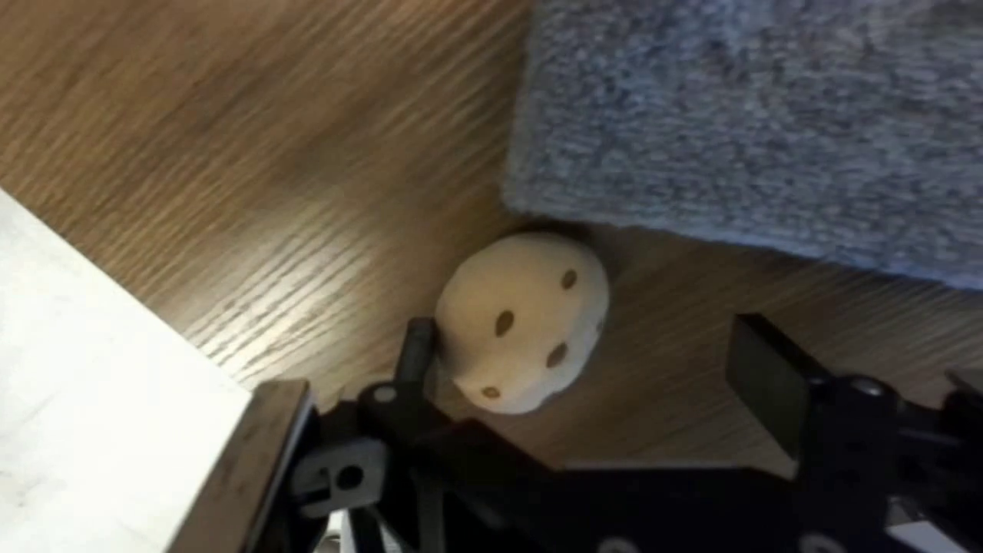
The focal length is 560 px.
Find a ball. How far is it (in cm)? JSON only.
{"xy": [529, 322], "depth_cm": 14.3}
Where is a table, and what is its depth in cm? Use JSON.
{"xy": [307, 147], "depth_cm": 15.5}
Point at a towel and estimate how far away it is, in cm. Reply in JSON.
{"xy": [736, 130], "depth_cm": 12.4}
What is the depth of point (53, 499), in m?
1.42
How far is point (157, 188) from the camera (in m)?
0.17
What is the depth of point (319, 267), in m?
0.17
